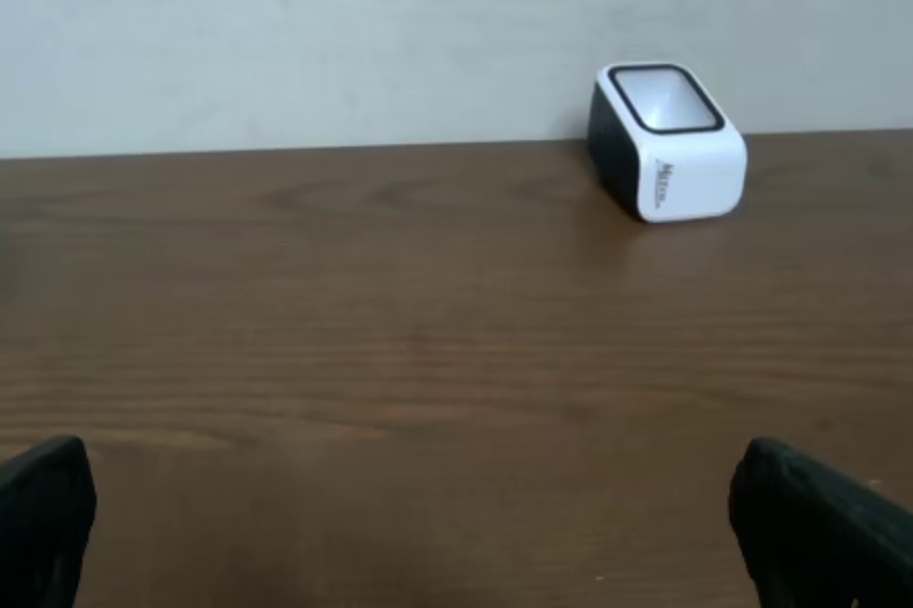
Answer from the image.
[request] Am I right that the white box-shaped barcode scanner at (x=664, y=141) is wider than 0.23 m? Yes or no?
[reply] no
